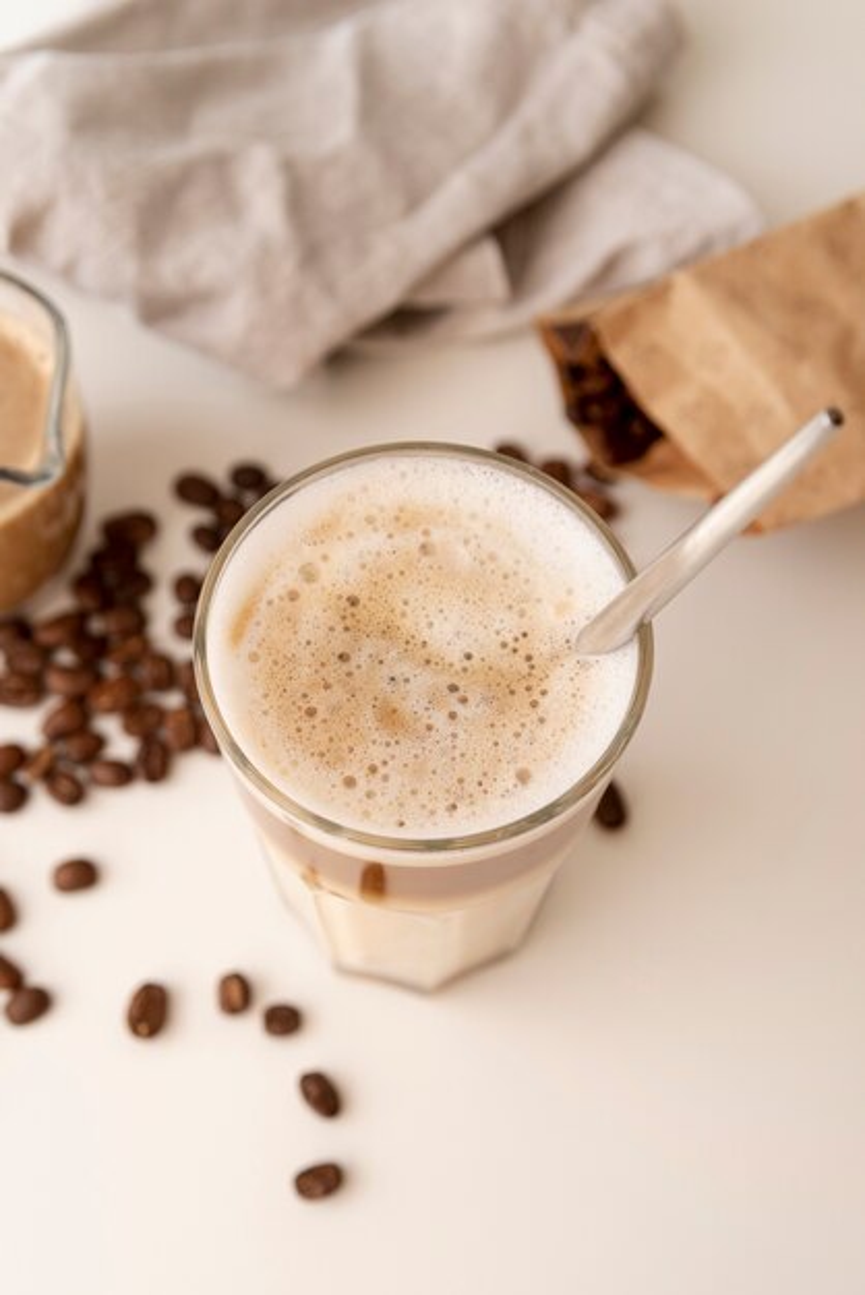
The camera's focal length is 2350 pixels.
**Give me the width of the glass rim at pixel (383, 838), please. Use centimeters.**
around 8.4 centimeters

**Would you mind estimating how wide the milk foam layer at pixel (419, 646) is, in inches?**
around 3.3 inches

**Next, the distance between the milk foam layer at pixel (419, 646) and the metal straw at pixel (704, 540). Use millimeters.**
around 70 millimeters

